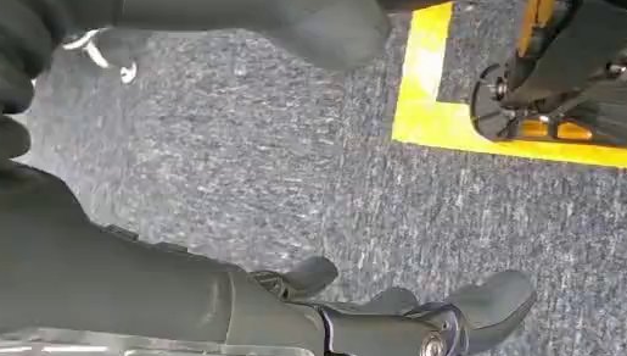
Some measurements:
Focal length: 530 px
Roughly how far is the point at x=424, y=83 from the point at x=412, y=168 in the actual scene? Use a full sentence.
Answer: Between the point at x=424, y=83 and the point at x=412, y=168, the distance is 11.4 cm.
Using depth, how far is the point at x=370, y=128 from the point at x=308, y=85? Use a full sentence.
Answer: distance from the point at x=370, y=128 to the point at x=308, y=85 is roughly 13.7 cm
Taking 95 cm as the threshold, is the point at x=365, y=233 beyond it from the camera?
Answer: No
Which of the point at x=281, y=139 and the point at x=412, y=168 is at the front, depth-wise? Use a full sentence.
Answer: The point at x=281, y=139 and the point at x=412, y=168 differ in depth, and the closer of them is the point at x=412, y=168.
